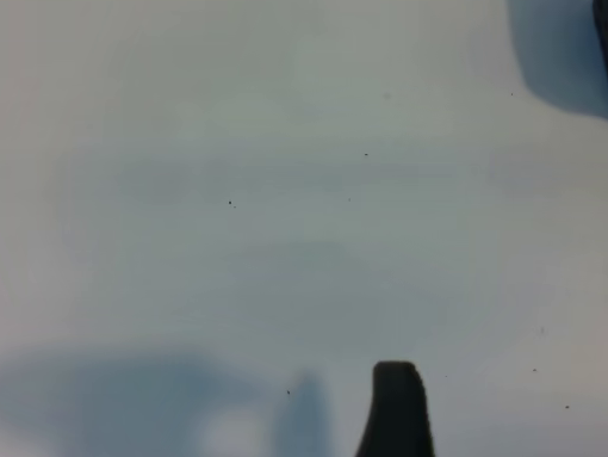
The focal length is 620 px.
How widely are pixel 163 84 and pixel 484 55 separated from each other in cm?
15.1

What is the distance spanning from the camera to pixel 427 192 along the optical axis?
259 millimetres

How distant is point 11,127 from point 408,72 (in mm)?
179

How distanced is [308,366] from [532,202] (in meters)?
0.116

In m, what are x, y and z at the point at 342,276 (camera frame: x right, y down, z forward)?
(0.015, 0.019, 0.244)

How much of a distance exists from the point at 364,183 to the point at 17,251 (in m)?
0.142

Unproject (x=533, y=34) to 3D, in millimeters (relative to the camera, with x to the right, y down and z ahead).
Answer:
(112, -95, 296)

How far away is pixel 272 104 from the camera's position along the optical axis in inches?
10.85

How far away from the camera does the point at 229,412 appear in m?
0.224

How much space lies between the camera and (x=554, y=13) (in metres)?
0.302

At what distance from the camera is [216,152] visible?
26.6cm

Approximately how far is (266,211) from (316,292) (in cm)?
4.0

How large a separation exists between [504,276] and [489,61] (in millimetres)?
108

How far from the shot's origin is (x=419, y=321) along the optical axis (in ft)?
0.776

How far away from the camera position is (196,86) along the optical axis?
0.916ft

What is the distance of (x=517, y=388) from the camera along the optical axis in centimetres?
22.7

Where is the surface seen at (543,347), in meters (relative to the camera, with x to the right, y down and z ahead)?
(0.089, 0.044, 0.233)

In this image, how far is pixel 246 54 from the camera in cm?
28.7
